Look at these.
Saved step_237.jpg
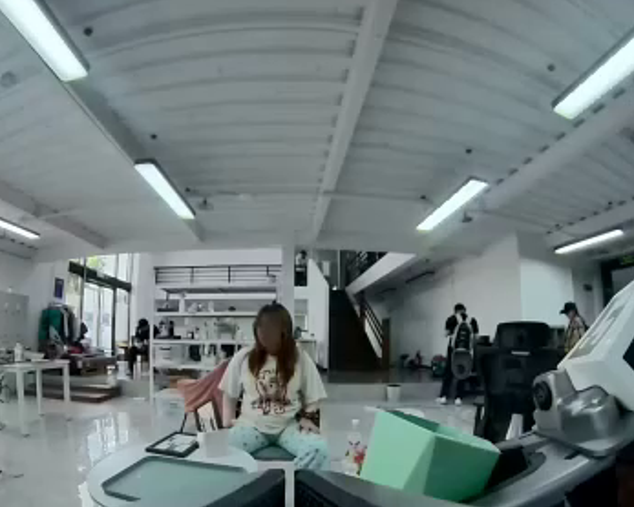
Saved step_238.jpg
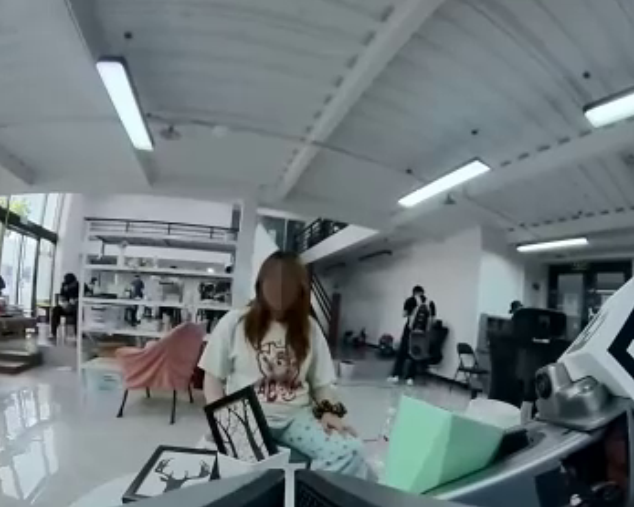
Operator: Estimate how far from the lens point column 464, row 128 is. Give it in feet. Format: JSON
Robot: {"answer_ft": 9}
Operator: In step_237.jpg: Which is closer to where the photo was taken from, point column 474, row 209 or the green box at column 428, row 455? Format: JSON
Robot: {"answer": "green box at column 428, row 455"}
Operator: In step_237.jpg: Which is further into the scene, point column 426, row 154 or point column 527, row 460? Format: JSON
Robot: {"answer": "point column 426, row 154"}
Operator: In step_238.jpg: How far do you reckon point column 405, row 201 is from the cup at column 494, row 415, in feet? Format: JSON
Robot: {"answer_ft": 10}
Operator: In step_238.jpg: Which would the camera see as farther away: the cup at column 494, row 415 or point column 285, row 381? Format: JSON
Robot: {"answer": "point column 285, row 381"}
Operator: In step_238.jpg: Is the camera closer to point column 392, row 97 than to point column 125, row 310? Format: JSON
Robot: {"answer": true}
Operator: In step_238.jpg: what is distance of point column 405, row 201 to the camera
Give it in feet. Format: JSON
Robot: {"answer_ft": 11}
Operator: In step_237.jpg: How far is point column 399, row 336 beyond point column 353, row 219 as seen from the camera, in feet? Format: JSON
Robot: {"answer_ft": 7}
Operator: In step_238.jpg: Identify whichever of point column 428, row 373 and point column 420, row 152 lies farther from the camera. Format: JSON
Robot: {"answer": "point column 428, row 373"}
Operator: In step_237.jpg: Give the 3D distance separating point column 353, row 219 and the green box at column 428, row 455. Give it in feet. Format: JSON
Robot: {"answer_ft": 14}
